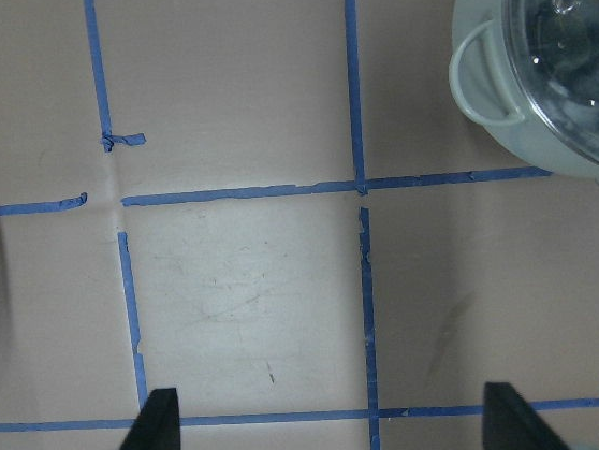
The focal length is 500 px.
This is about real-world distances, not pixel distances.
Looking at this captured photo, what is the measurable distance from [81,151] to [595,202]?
490 mm

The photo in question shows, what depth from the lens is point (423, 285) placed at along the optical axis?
489 mm

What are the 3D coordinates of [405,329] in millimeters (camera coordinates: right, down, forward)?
(105, 104, 498)

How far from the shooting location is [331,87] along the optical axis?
1.498ft

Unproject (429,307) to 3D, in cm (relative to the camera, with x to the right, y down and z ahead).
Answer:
(12.8, 8.1, 49.3)

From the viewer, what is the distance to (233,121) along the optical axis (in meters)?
0.466

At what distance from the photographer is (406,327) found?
1.633ft

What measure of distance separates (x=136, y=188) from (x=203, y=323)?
151 millimetres

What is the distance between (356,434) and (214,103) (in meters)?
0.365

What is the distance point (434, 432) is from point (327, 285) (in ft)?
0.629

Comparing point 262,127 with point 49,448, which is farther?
point 49,448

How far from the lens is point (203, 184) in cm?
47.8

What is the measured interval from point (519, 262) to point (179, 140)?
0.345 m

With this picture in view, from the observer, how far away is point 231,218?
0.483 m

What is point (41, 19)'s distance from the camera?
1.489ft

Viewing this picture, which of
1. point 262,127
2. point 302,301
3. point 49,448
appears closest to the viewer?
point 262,127

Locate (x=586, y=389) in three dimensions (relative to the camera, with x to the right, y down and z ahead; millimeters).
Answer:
(287, 164, 503)

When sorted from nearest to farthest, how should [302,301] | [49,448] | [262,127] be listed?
[262,127], [302,301], [49,448]

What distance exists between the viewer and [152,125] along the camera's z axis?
46.9cm

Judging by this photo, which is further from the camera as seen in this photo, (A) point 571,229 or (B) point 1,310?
(B) point 1,310

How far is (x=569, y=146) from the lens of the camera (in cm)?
32.7

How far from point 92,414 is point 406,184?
40.6cm

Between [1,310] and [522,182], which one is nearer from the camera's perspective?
[522,182]
